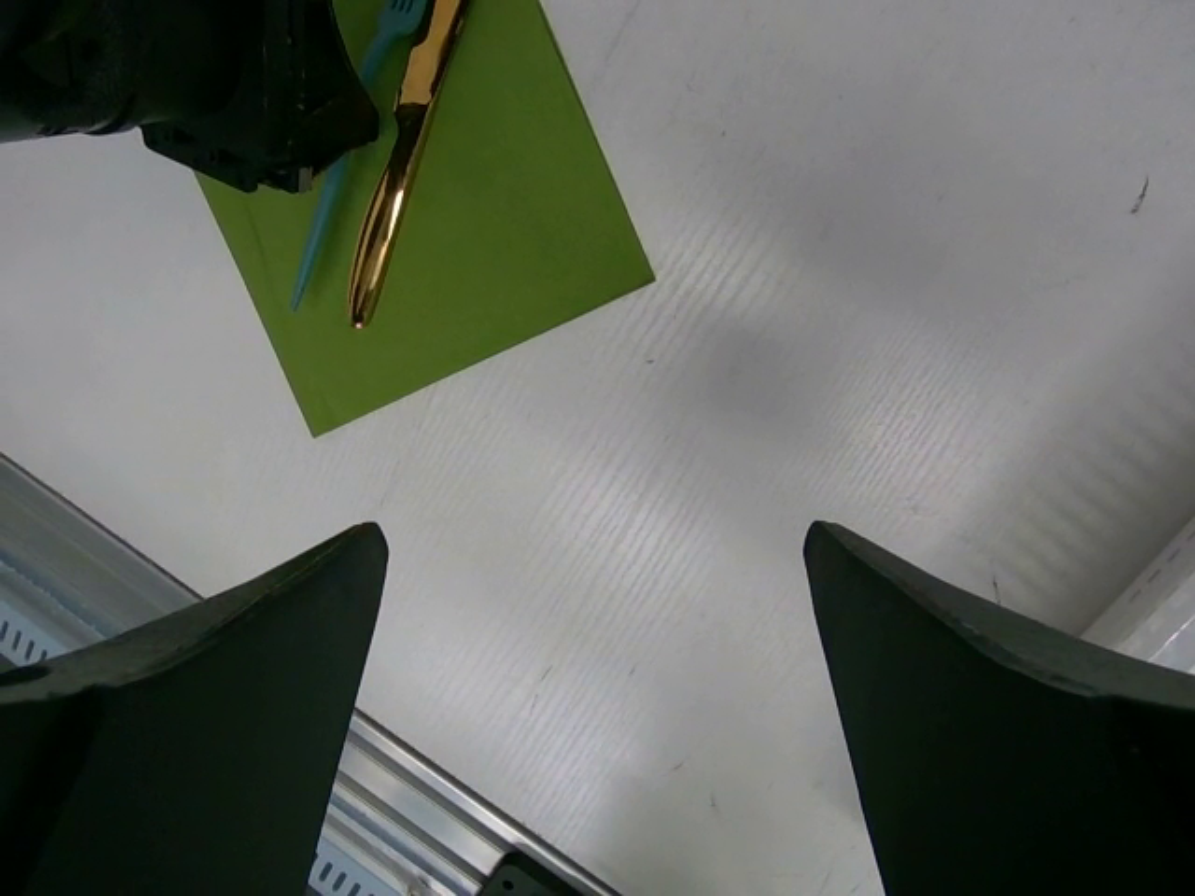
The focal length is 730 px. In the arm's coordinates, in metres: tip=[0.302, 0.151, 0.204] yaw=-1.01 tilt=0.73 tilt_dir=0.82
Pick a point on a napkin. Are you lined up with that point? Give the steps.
Napkin: pixel (506, 208)
Where the gripper would land if lowered vertically: (692, 420)
Offset right in the image ≈ -0.086 m
Offset up in the image ≈ 0.096 m
Image right, in the arm's axes = (cos(yaw), sin(yaw)) = (cos(-1.01), sin(-1.01)) = (0.532, -0.847)
Image up, in the arm's axes = (-sin(yaw), cos(yaw)) = (0.847, 0.532)
Move = offset right · image right + offset up · image up = -0.086 · (0.532, -0.847) + 0.096 · (0.847, 0.532) = (0.036, 0.124) m
New position = tip + move = (0.302, 0.151) + (0.036, 0.124) = (0.338, 0.275) m
Distance to move = √(0.036² + 0.124²) = 0.129 m
Lined up (within 0.02 m)? 0.129 ≥ 0.02, so no
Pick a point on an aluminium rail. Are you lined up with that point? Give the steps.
Aluminium rail: pixel (396, 790)
Where the gripper would land if lowered vertically: (692, 420)
Offset right in the image ≈ -0.166 m
Offset up in the image ≈ -0.221 m
Image right, in the arm's axes = (cos(yaw), sin(yaw)) = (cos(-1.01), sin(-1.01)) = (0.532, -0.847)
Image up, in the arm's axes = (-sin(yaw), cos(yaw)) = (0.847, 0.532)
Move = offset right · image right + offset up · image up = -0.166 · (0.532, -0.847) + (-0.221) · (0.847, 0.532) = (-0.275, 0.023) m
New position = tip + move = (0.302, 0.151) + (-0.275, 0.023) = (0.027, 0.174) m
Distance to move = √((-0.275)² + 0.023²) = 0.276 m
Lined up (within 0.02 m)? 0.276 ≥ 0.02, so no
